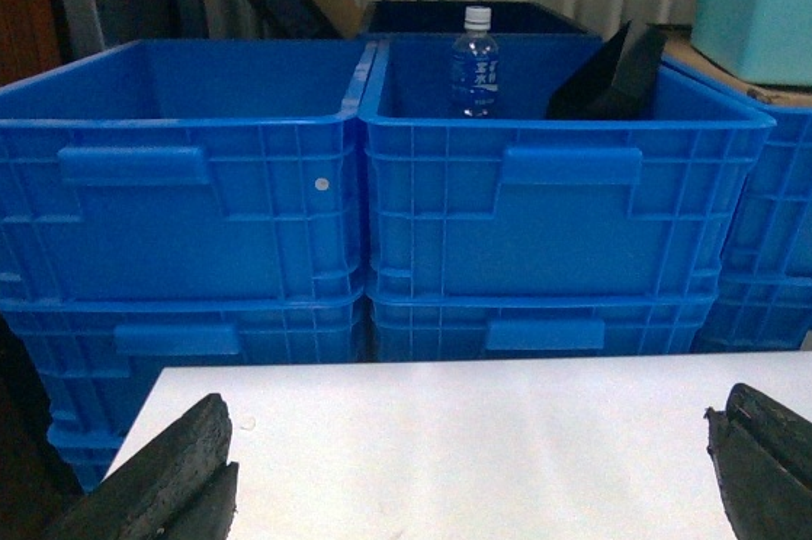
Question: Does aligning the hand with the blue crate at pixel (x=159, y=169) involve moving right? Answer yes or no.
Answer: no

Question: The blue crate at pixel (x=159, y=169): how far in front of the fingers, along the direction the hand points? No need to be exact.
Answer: The approach depth from the fingertips to the blue crate at pixel (x=159, y=169) is about 33cm.

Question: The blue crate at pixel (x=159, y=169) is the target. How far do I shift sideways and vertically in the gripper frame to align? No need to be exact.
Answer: The in-plane displacement from the gripper axis to the blue crate at pixel (x=159, y=169) amounts to 20cm left and 7cm down.

